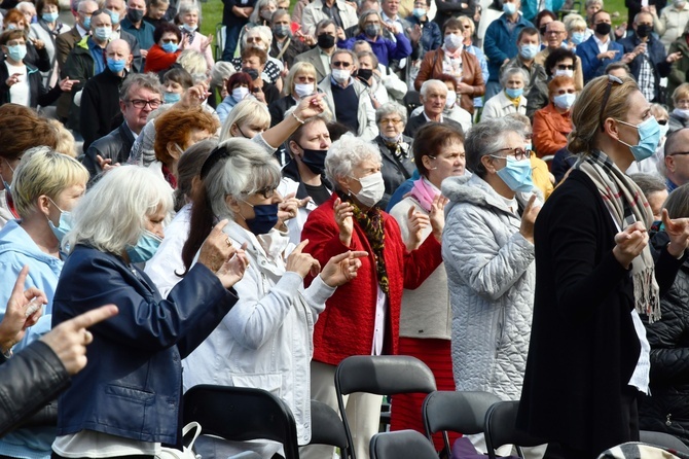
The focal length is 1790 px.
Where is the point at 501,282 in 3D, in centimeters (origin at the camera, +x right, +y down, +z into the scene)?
(73, 25, 832)

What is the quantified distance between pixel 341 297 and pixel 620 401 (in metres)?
3.27

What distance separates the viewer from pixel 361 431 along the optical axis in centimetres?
924

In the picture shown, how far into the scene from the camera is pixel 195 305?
610 cm

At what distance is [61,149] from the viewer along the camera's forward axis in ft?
30.4

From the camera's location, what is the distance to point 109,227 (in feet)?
20.2

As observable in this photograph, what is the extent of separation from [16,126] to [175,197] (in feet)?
2.86

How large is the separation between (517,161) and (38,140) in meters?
2.42

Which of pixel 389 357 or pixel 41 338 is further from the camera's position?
pixel 389 357

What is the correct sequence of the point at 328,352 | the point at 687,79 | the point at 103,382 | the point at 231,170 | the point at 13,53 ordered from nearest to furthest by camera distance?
the point at 103,382
the point at 231,170
the point at 328,352
the point at 13,53
the point at 687,79

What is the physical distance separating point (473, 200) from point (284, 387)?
1848 millimetres

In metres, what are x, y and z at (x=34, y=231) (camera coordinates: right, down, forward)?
(-1.28, 0.01, 7.39)

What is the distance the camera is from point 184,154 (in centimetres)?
901

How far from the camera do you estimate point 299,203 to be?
9.90m

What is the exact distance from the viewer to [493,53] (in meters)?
26.6

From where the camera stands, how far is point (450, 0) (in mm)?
29847

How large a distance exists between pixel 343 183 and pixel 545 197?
4073 millimetres

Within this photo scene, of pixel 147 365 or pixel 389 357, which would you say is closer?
pixel 147 365

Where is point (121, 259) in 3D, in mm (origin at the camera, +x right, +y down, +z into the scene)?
(-767, 105, 6182)

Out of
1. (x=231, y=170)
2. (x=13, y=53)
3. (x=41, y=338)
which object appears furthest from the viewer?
(x=13, y=53)

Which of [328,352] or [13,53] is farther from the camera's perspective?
[13,53]

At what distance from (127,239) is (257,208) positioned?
1.35 metres

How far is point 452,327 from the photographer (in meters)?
8.81
